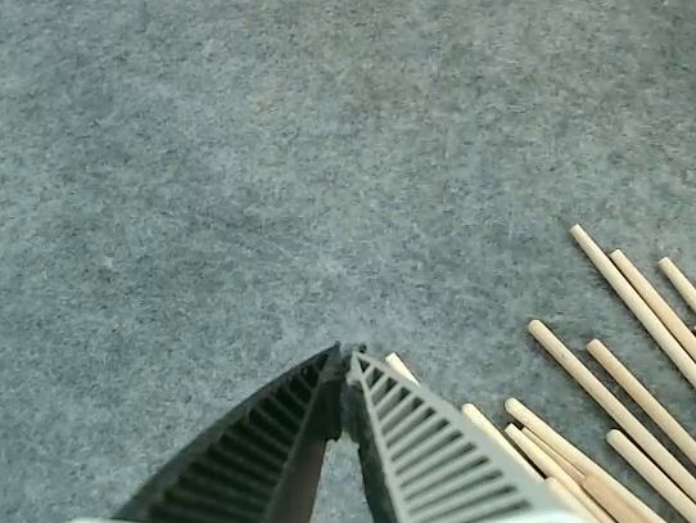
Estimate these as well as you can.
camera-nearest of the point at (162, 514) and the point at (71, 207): the point at (162, 514)
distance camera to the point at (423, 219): 23 centimetres
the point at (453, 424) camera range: 10 centimetres
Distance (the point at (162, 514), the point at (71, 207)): 19 centimetres
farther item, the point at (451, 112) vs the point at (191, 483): the point at (451, 112)
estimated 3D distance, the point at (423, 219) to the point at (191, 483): 16 centimetres
